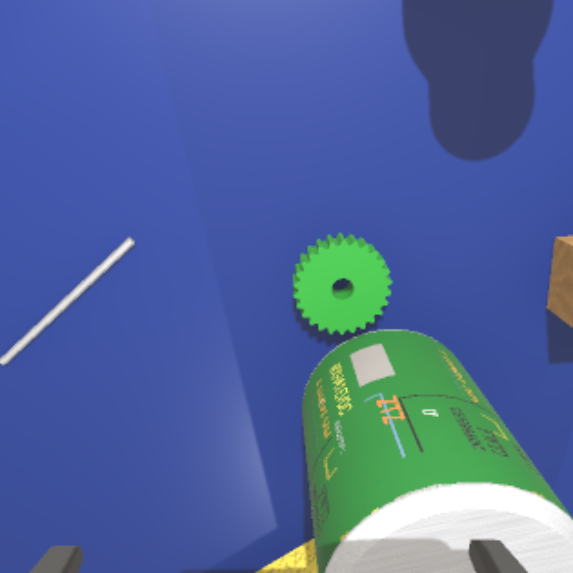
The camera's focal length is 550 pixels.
How far is the gear beyond where the jaws currently end, along the gripper axis? No need to be exact.
roughly 115 mm
How far from the tips of my gripper is the driver bit? No need to be exact.
roughly 150 mm
How far is it from the fingertips to the point at (x=11, y=48)? No need to be exact.
roughly 186 mm
Horizontal and vertical move so the jaws point at the gear? No need to be exact.
29 mm right and 14 mm up
I need the distance between the fingertips and the can. No need to be exact.
roughly 41 mm
Compute the distance along the gripper's forward axis from the finger tips to the point at (x=348, y=131). No need to be exact.
roughly 128 mm
alignment move for the point at (x=348, y=131)? No need to be exact.
28 mm right and 74 mm up
